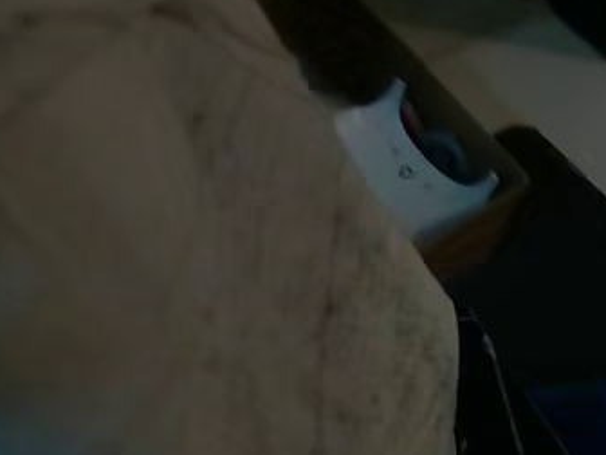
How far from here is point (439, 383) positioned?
7.0 cm

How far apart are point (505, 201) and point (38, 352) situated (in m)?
0.681

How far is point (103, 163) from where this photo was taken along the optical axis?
0.061 meters

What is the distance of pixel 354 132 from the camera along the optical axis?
0.763 meters

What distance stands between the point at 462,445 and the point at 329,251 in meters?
0.025

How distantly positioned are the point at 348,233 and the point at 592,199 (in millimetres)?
905

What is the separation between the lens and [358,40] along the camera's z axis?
0.851 meters

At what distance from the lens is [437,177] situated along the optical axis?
2.469ft

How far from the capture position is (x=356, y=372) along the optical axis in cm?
6.6

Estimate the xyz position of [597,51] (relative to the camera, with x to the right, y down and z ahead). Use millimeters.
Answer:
(430, -257, 1053)

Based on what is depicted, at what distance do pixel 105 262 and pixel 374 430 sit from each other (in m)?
0.028

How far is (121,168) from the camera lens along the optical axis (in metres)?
0.063

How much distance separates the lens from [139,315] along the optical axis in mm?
62

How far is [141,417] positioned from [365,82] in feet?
2.714

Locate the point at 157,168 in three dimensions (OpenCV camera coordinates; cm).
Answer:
(-1.3, -0.5, 6.6)

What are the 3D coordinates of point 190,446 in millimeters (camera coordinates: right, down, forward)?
(-10, 20, 65)

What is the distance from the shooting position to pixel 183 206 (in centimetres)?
6.7

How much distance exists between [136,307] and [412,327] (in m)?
0.026
